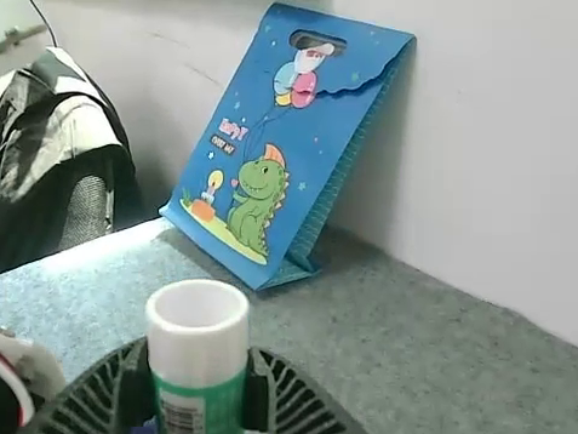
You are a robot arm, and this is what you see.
Operator: For my depth test, please say which of the blue gift bag and the glue stick is the farther object.
Robot: the blue gift bag
Operator: What is the maximum extent of the blue gift bag? A rough figure will do.
Robot: 26 cm
Operator: For the log: distance between the blue gift bag at x=299, y=143 and the glue stick at x=194, y=417? A rough figure will do.
Robot: 41 cm
